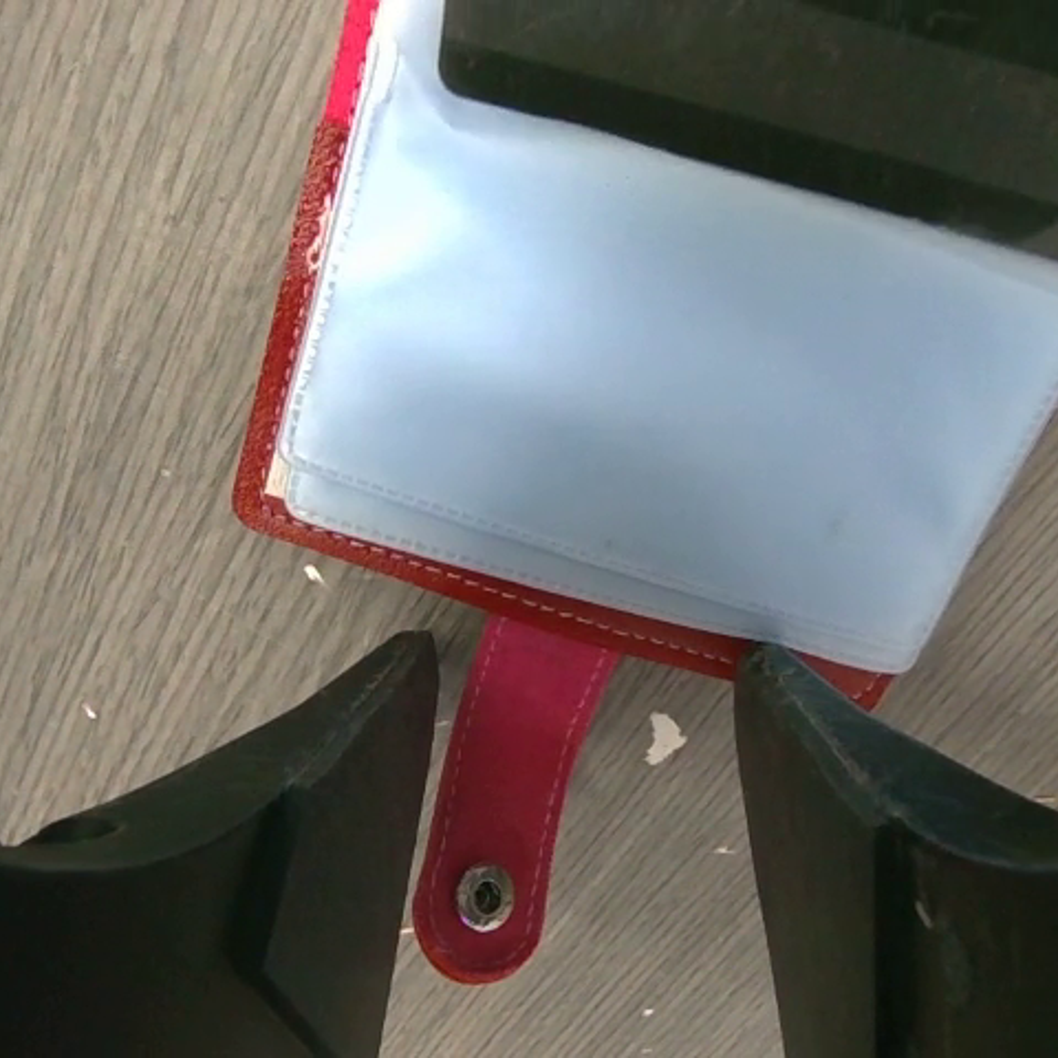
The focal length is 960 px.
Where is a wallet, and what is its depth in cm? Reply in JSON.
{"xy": [664, 386], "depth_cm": 12.2}
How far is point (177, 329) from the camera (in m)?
0.131
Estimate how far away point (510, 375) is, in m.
0.121
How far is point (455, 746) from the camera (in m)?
0.145
